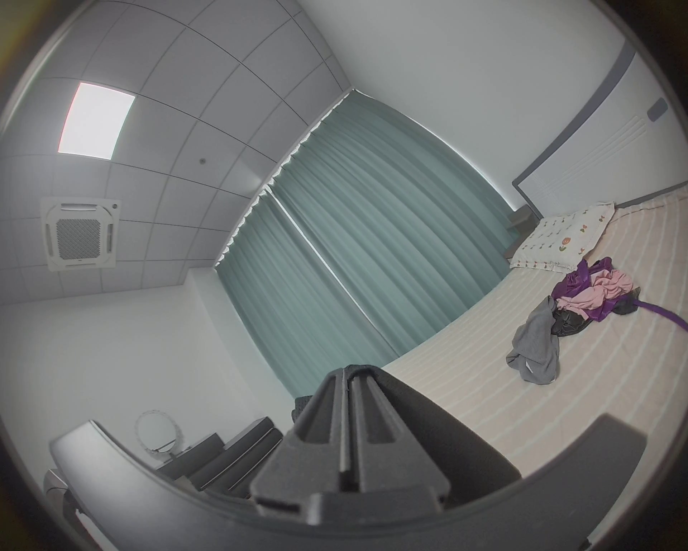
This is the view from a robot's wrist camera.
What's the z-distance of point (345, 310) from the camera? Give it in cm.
189.7 cm
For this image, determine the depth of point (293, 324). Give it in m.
2.164 m
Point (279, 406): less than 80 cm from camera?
No
